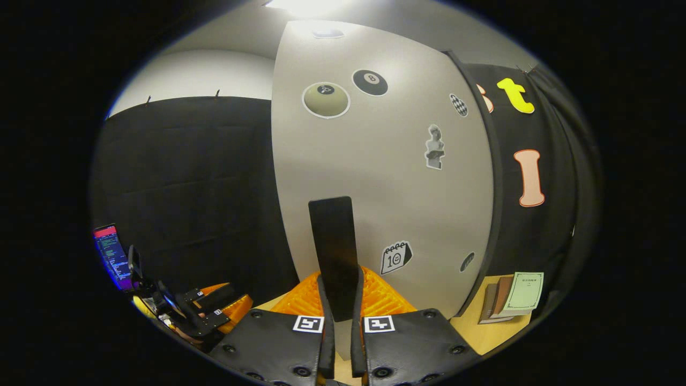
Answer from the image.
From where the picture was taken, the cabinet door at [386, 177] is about 16.7 centimetres away.
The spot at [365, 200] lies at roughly 16.1 centimetres from the camera.
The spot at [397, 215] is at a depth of 17.3 centimetres.
